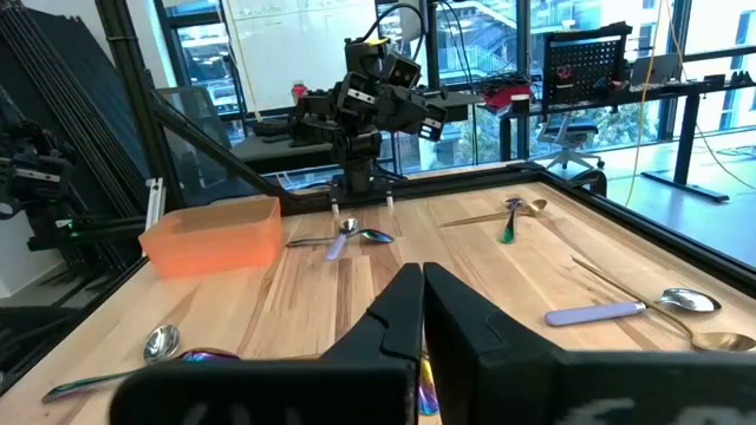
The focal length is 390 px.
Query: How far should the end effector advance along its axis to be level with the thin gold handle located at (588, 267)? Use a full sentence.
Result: The gripper's remaining advance to be level with the thin gold handle located at (588, 267) is 12.1 in.
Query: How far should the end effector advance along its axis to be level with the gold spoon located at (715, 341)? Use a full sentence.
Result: The gripper's remaining advance to be level with the gold spoon located at (715, 341) is 6.5 in.
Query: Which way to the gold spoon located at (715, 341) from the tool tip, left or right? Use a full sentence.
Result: The side of the gripper that the gold spoon located at (715, 341) is on is the right.
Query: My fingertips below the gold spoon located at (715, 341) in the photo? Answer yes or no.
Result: No.
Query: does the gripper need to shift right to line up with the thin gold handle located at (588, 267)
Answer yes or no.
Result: yes
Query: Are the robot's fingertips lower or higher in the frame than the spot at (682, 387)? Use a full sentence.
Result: In the frame, the robot's fingertips appear higher than the spot at (682, 387).
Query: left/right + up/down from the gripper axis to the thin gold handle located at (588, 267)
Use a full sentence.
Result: The in-plane displacement from the gripper axis to the thin gold handle located at (588, 267) amounts to 9.1 in to the right and 6.4 in down.
